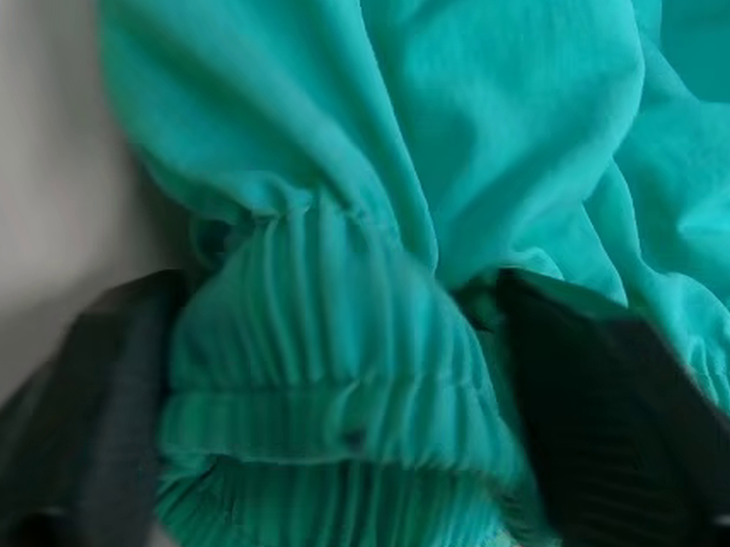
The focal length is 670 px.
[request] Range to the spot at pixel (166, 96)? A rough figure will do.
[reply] 8 centimeters
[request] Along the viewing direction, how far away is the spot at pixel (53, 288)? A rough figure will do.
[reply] 9 centimeters
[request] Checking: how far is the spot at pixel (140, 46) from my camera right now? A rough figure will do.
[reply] 8 centimeters
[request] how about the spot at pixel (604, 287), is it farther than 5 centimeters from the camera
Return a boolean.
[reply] true
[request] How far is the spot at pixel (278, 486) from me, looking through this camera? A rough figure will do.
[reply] 9 centimeters
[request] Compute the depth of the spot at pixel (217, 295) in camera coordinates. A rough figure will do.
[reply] 8 centimeters
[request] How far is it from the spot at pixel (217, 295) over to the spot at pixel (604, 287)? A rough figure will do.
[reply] 6 centimeters
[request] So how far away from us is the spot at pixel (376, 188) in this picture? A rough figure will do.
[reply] 8 centimeters
